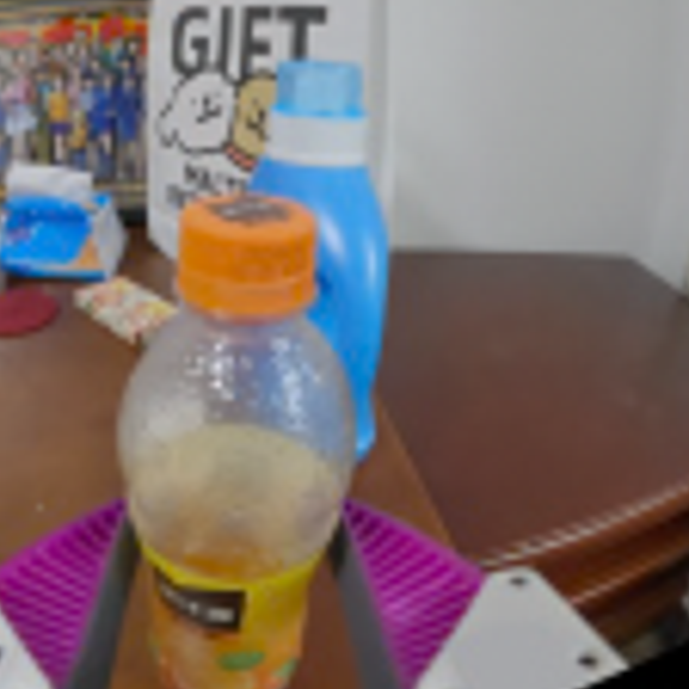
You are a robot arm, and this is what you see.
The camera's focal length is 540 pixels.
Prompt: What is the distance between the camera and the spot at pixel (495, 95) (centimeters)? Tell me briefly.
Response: From the viewpoint of this photo, the spot at pixel (495, 95) is 83.7 centimeters away.

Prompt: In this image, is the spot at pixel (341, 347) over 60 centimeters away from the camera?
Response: No

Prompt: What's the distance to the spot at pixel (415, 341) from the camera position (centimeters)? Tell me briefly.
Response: The depth of the spot at pixel (415, 341) is 65.9 centimeters.

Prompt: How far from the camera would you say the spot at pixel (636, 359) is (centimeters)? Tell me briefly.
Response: Along the camera's viewing axis, the spot at pixel (636, 359) is 67.4 centimeters out.

